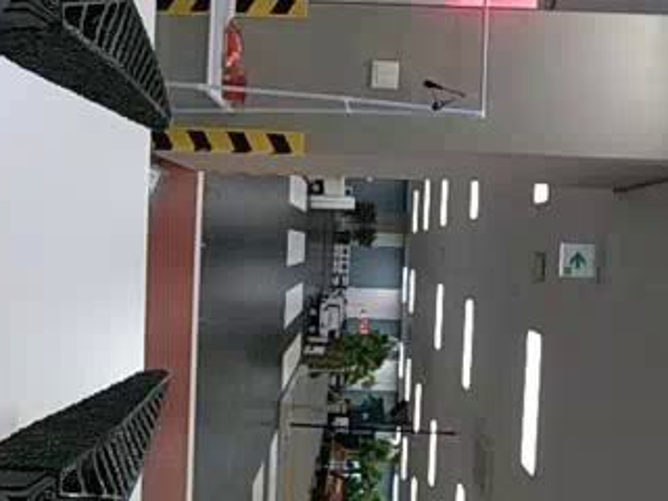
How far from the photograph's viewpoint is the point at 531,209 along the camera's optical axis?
13.982 feet

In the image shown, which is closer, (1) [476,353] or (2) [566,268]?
(2) [566,268]

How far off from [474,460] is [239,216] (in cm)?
435.0

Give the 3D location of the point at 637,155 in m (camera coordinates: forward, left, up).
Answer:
(1.988, -1.386, 0.434)

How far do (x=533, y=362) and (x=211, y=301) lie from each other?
2.822m

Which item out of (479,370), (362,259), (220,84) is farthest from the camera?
(362,259)

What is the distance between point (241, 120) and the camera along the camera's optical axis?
210.6 cm

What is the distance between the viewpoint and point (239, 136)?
213.2 cm

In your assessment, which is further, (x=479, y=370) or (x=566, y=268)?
(x=479, y=370)

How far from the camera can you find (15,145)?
376mm

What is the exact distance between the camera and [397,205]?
37.588 feet

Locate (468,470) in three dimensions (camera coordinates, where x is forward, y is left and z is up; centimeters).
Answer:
(597.2, -180.9, -295.8)

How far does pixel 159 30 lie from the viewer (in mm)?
2137

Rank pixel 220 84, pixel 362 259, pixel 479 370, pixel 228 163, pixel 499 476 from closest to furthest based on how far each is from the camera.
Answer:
pixel 220 84 → pixel 228 163 → pixel 499 476 → pixel 479 370 → pixel 362 259

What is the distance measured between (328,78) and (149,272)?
1.394 metres

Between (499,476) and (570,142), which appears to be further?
(499,476)

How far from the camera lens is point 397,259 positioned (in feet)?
37.721

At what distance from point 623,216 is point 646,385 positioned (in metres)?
1.011

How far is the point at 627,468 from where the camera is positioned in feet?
8.409

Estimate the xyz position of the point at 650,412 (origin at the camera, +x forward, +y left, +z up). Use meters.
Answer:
(2.389, -1.735, -0.889)

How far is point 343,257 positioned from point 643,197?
9.258 m

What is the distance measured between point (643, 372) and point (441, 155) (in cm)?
171.6

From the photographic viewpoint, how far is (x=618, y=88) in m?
1.992
